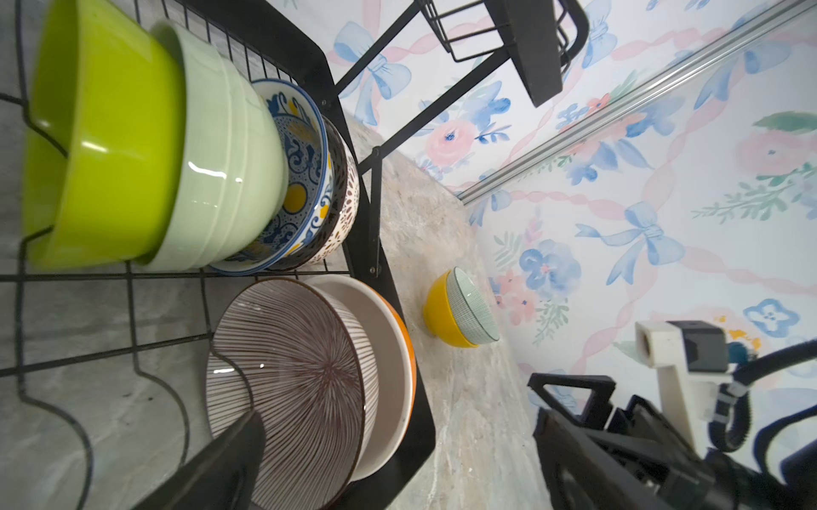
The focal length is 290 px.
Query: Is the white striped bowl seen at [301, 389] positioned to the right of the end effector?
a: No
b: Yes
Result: a
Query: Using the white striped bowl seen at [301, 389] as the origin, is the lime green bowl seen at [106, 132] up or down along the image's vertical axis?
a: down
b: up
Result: b
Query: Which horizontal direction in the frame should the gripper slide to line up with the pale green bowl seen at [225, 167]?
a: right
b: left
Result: b
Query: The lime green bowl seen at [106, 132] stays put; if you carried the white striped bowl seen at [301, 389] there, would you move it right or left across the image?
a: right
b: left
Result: b
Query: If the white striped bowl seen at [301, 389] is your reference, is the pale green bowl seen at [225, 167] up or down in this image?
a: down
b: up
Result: b
